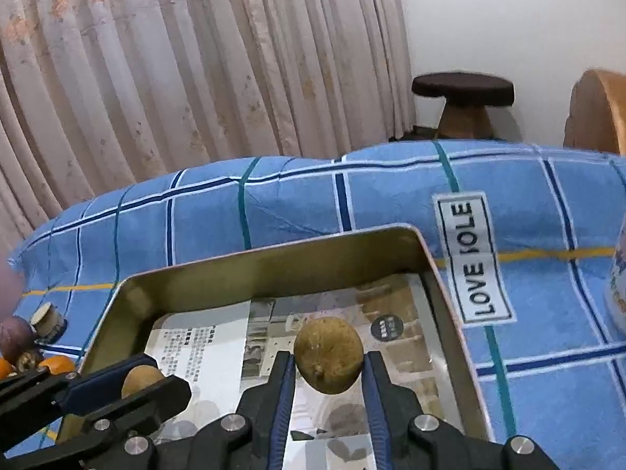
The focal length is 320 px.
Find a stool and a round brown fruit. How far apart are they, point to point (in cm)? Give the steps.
Stool: at (468, 92), depth ≈ 137.3 cm
Round brown fruit: at (328, 346), depth ≈ 11.1 cm
Offset in the image plane ≈ 125.2 cm
Depth offset = 137.3 - 11.1 = 126.2 cm
Straight-line distance = sqrt(offset in the image plane^2 + depth offset^2) = sqrt(125.2^2 + 126.2^2) = 177.8 cm
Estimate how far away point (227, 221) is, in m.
0.24
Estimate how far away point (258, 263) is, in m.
0.19
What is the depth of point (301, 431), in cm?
14.7
